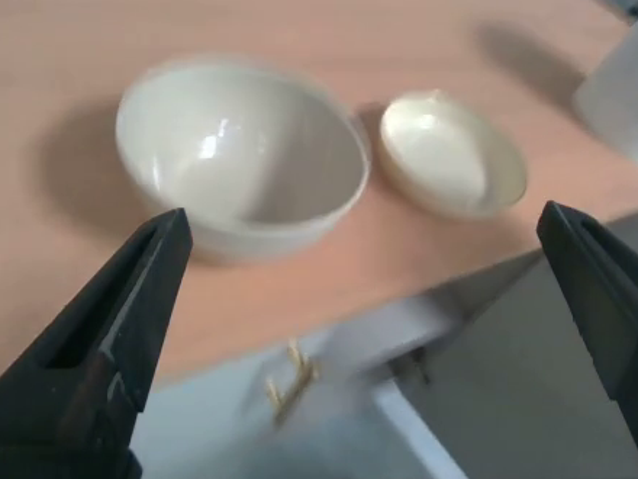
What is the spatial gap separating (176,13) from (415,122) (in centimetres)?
25.3

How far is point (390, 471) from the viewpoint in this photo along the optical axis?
1.025 m

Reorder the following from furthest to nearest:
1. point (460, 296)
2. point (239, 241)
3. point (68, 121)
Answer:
point (460, 296) → point (68, 121) → point (239, 241)

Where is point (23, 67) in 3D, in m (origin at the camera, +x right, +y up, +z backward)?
(-0.213, 0.124, -0.342)

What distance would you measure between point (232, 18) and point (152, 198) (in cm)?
32.2

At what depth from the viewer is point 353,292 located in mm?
295

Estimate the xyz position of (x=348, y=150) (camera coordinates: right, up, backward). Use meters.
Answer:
(0.019, 0.055, -0.292)

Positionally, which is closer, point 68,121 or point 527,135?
point 68,121

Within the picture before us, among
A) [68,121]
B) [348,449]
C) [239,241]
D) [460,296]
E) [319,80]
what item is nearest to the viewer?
[239,241]

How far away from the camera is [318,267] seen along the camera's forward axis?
0.984ft

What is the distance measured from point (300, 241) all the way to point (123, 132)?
0.107 metres

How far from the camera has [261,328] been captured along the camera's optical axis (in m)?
0.260

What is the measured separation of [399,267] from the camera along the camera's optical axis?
321mm

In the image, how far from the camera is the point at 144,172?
267 millimetres

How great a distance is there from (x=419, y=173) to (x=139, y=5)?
0.309m

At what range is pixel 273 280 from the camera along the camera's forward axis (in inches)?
11.13

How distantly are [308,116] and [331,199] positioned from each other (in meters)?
0.064

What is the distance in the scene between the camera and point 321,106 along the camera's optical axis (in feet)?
1.004

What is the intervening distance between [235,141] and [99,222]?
10.1 centimetres

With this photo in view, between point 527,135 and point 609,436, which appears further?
point 609,436

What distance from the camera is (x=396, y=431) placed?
1080 mm

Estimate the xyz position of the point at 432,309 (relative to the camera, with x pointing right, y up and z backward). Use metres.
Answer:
(0.196, -0.120, -0.801)

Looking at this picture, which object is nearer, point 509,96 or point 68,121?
point 68,121
